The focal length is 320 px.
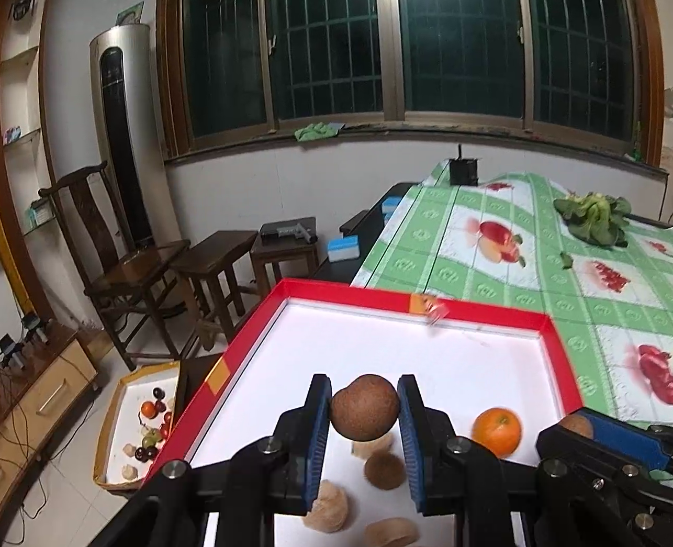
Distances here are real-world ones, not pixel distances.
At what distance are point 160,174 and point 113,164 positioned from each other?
293 millimetres

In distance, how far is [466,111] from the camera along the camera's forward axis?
1291 millimetres

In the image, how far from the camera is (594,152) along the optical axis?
39.27 inches

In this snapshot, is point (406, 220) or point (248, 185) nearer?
point (406, 220)

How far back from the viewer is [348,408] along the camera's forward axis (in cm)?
10.0

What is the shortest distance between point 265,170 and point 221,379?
149.6cm

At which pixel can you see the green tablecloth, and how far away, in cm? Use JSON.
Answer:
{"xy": [551, 270], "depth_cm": 36.9}

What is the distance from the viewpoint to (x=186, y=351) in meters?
1.353

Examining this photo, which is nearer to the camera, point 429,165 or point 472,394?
point 472,394

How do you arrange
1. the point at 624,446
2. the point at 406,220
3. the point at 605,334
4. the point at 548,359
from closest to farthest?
the point at 624,446 < the point at 548,359 < the point at 605,334 < the point at 406,220

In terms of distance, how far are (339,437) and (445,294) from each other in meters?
0.197

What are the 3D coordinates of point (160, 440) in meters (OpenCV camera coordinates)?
(-0.335, 0.298, 0.477)

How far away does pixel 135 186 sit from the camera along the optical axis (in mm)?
1371

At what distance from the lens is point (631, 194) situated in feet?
3.251

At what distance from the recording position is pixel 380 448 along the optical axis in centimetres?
16.5

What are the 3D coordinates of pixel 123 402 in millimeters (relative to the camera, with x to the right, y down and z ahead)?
(-487, 274, 568)

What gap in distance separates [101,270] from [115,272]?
102 millimetres

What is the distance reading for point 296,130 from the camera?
58.52 inches

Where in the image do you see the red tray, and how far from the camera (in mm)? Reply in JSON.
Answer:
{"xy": [493, 315], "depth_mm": 264}
